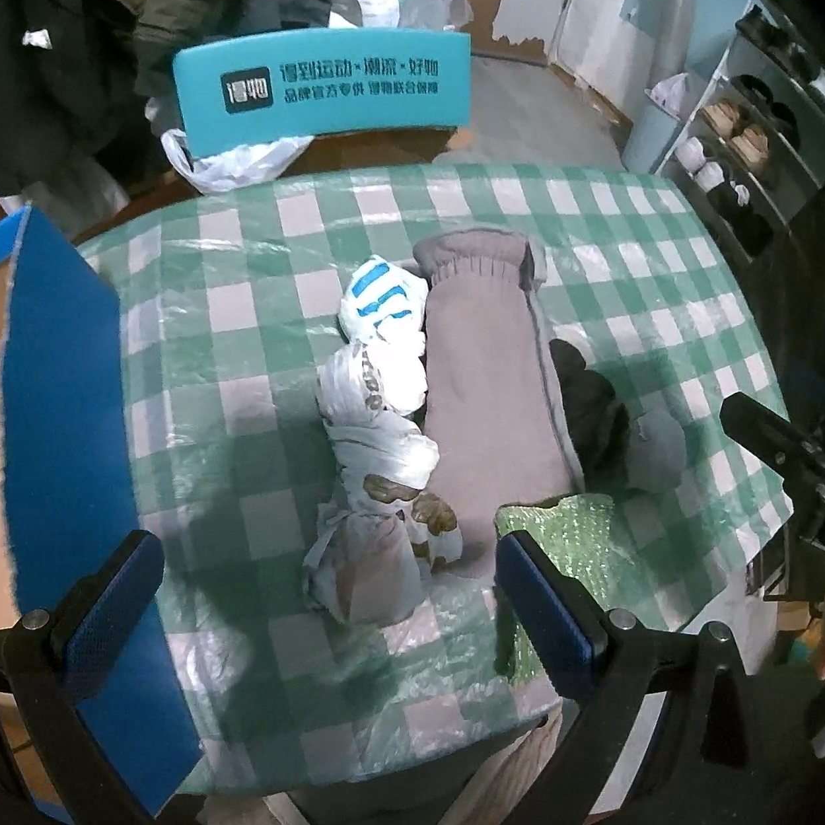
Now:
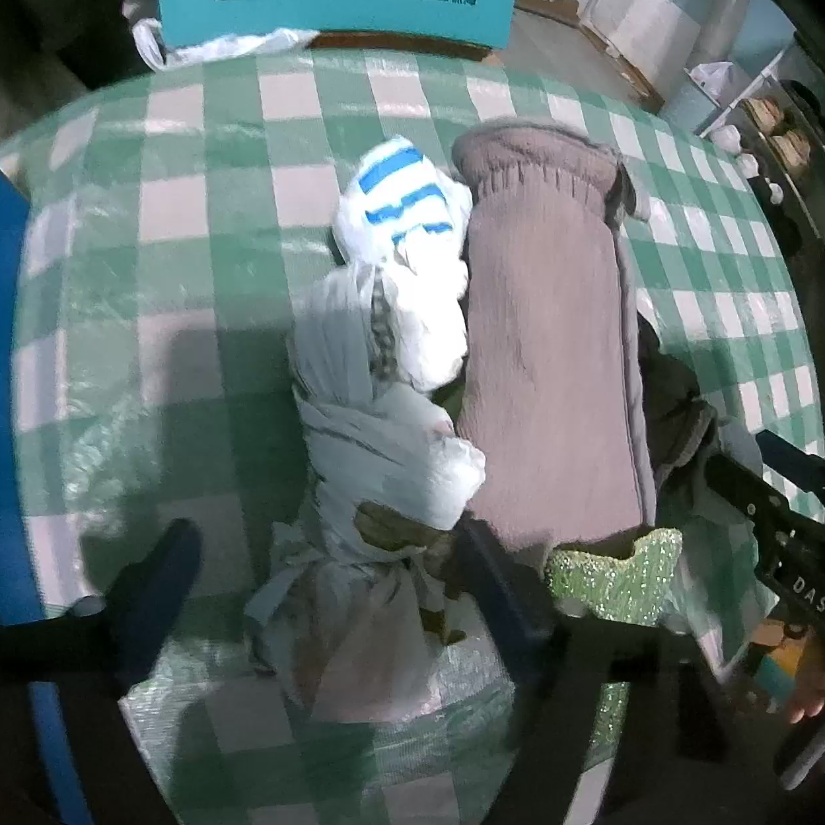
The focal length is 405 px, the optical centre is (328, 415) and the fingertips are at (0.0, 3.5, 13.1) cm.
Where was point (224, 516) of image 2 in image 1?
[282, 503]
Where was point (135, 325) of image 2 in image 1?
[217, 387]
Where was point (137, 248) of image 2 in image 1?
[211, 336]
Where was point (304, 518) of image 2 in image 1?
[336, 494]
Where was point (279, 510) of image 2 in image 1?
[320, 496]
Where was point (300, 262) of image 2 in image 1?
[320, 341]
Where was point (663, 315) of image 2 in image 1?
[597, 340]
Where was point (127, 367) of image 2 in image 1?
[215, 413]
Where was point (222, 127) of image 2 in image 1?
[256, 244]
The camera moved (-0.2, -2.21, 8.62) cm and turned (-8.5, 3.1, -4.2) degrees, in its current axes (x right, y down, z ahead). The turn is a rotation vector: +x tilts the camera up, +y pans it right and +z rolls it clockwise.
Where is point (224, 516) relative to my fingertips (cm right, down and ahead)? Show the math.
Match in image 1: (282, 503)
Lens distortion: small
Without the rotation = (282, 503) rotated by (8.5, -3.1, 4.2) degrees = (257, 438)
Disparity in y = 438 − 516 = -78 px
Pixels from centre = 438 − 415 = 23 px
Depth = (focal length × move down − pixels from centre × move ahead) ÷ disparity = (405 × (-2.21) − 23 × 8.62) ÷ (-78) = (-895.05 − 198.26) ÷ (-78) = -1093.31 ÷ (-78) = 14.0 cm
Right of the camera ≈ -3.8 cm
Down from the camera ≈ 3.7 cm
Offset = (right, down, depth) − fingertips = (-3.8, 3.7, 14.0) − (0.0, 3.5, 13.1) = (-3.8, 0.2, 0.9) cm
Would the fingertips close on that exact spot? maybe
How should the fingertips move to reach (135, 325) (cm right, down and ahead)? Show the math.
Match in image 1: (217, 387)
Lens distortion: too large to triangulate
Depth ≈ 13.9 cm
Right of the camera ≈ -7.3 cm
Down from the camera ≈ -3.4 cm
Offset = (right, down, depth) − fingertips = (-7.3, -3.4, 13.9) − (0.0, 3.5, 13.1) = (-7.3, -6.9, 0.8) cm
Would the fingertips close on that exact spot? no
